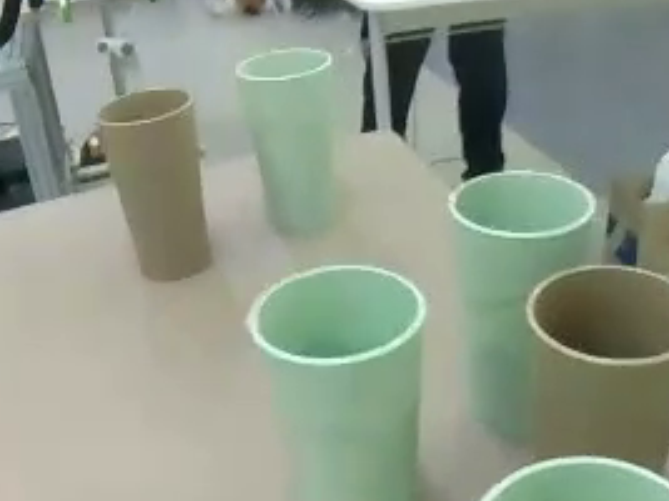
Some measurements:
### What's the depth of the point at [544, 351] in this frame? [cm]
approximately 40.8 cm

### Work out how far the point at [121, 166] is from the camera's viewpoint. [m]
approximately 0.756 m

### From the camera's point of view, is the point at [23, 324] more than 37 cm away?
yes

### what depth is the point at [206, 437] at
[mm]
approximately 616 mm

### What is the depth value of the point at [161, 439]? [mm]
approximately 618 mm

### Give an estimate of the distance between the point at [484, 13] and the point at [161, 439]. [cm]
approximately 139.2 cm

